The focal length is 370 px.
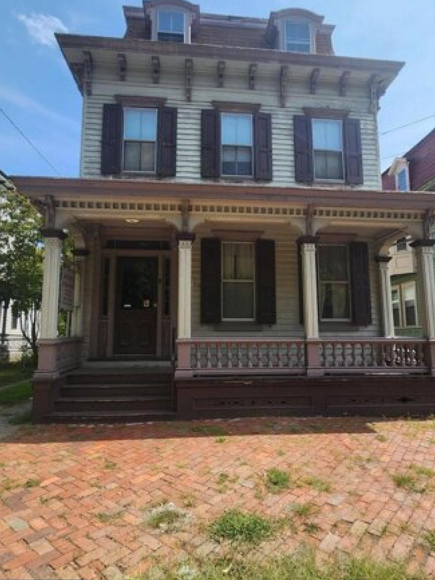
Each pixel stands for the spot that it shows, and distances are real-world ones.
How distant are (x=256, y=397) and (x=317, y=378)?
113cm

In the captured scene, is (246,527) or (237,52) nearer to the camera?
(246,527)

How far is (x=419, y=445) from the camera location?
4893 millimetres

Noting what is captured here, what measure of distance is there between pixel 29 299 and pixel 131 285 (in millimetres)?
7895

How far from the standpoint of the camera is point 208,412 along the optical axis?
6.29 meters

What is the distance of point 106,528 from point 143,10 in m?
11.4

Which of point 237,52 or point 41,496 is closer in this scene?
point 41,496

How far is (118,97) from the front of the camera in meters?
8.61

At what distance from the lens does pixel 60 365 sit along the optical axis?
661cm

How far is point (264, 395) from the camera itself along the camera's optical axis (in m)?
6.44

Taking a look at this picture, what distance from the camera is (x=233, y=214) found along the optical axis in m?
6.79

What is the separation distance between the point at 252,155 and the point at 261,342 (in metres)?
4.62

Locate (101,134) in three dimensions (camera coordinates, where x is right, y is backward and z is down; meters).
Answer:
(-2.61, -8.52, -3.51)

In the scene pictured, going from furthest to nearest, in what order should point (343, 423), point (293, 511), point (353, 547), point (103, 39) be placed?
point (103, 39), point (343, 423), point (293, 511), point (353, 547)

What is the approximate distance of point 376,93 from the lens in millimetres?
9140

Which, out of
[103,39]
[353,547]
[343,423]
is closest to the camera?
[353,547]

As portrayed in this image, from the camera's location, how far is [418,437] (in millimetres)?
5245

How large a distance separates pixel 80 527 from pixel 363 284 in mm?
7490

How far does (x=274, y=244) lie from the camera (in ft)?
27.8

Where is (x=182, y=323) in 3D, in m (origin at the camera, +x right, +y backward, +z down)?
(-0.60, -6.47, 0.57)

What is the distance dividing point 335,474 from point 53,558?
9.08ft

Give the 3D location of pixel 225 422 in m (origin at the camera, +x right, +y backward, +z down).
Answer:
(0.13, -6.03, 2.15)

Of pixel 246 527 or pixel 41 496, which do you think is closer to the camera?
pixel 246 527
